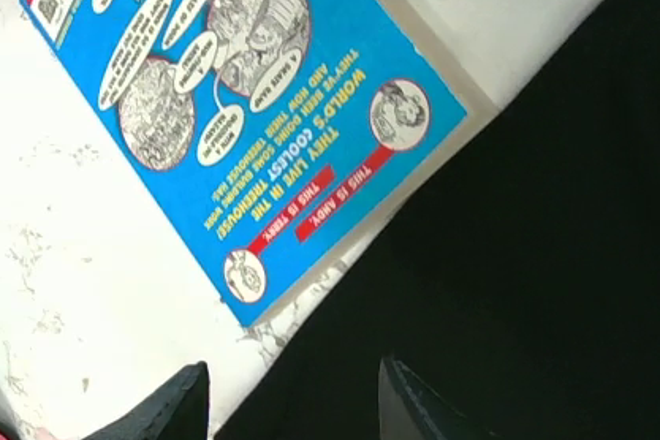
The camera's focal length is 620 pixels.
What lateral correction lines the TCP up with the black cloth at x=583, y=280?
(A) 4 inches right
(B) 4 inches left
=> A
